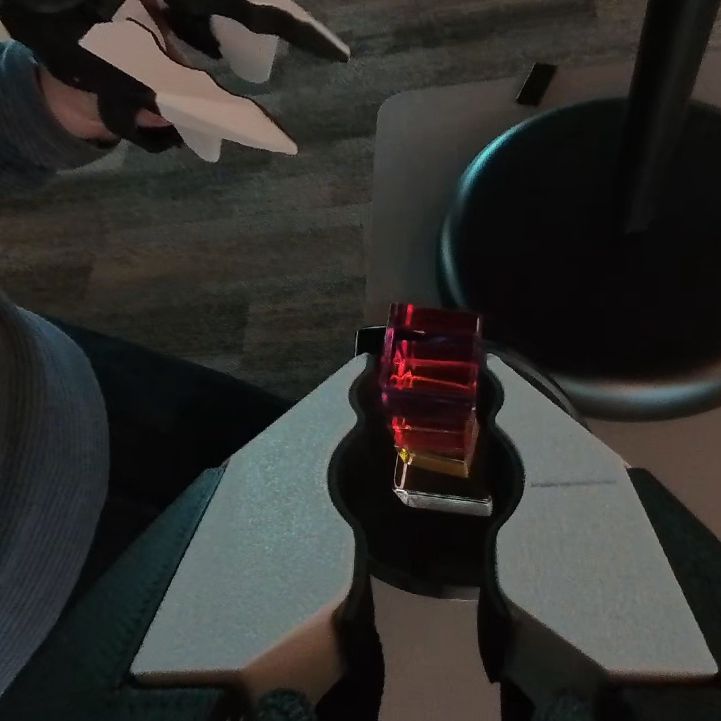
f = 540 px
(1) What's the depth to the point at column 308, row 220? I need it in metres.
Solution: 1.607m
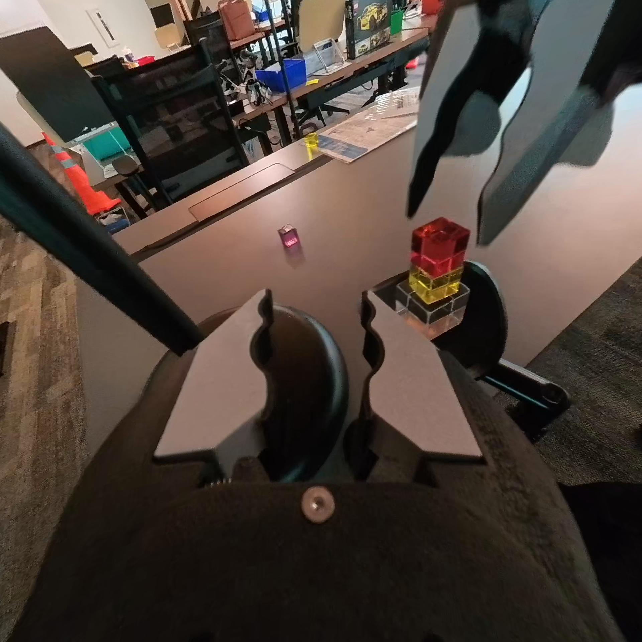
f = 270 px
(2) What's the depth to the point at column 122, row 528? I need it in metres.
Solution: 0.050m
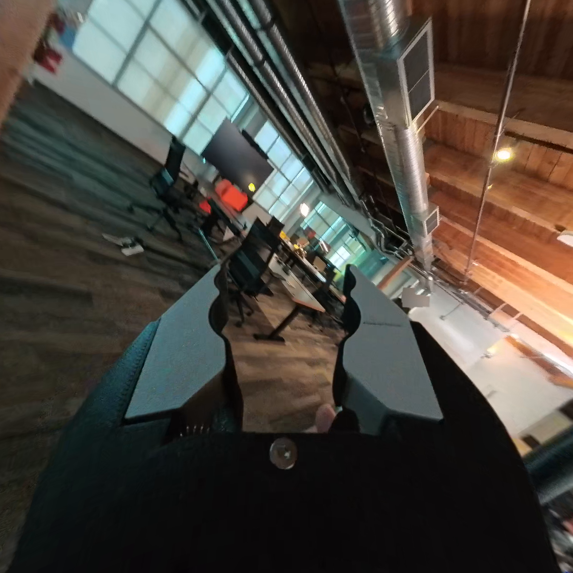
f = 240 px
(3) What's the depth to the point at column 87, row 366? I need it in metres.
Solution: 1.201m
